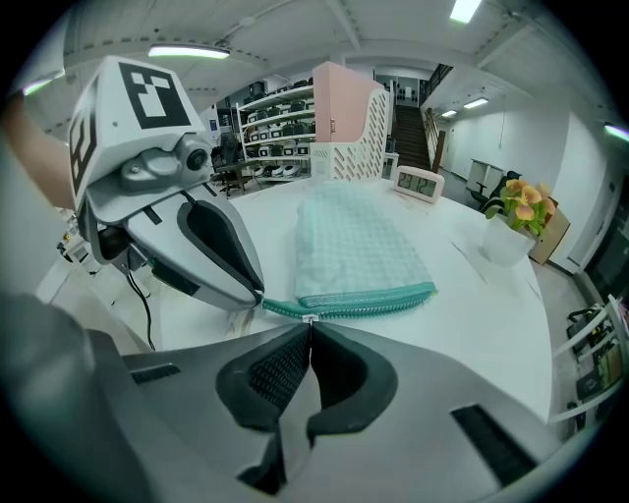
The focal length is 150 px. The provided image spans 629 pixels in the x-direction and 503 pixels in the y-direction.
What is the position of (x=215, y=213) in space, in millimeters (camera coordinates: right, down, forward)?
(-80, -29, 108)

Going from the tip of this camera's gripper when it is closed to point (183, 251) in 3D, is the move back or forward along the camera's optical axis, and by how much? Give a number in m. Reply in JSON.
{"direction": "back", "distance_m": 0.036}

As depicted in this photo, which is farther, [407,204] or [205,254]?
[407,204]

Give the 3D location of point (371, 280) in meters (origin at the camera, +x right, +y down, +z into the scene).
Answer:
(0.052, 0.029, 0.127)

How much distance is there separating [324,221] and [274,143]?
3.538 meters

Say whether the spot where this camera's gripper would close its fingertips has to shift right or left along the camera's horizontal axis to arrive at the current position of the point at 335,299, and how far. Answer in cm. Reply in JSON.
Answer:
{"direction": "right", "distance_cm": 2.6}

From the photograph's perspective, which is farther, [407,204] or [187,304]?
[407,204]

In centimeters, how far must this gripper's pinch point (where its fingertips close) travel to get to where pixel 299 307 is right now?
1.7

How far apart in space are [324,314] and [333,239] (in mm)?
77

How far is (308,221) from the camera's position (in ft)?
0.564

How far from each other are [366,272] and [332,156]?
0.315m

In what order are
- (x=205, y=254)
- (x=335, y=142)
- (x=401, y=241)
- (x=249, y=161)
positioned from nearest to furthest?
(x=205, y=254) < (x=401, y=241) < (x=335, y=142) < (x=249, y=161)

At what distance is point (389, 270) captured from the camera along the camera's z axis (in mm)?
135

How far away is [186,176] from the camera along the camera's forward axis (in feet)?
0.272

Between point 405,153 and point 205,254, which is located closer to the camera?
point 205,254

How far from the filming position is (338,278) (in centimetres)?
12.8

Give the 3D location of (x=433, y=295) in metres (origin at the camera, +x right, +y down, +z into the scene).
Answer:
(0.132, 0.051, 0.132)

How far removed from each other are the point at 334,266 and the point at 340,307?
0.037m

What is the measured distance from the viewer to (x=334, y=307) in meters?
0.124

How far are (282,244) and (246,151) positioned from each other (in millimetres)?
3927

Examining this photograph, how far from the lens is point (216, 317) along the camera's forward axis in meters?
0.122

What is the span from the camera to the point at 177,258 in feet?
0.218

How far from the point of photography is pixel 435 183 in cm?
29.7

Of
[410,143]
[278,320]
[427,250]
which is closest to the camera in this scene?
[278,320]

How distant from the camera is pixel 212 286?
8.0 centimetres

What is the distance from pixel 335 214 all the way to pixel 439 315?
16.1 centimetres

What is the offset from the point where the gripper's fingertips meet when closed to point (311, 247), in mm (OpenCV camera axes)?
(5, -55, 42)
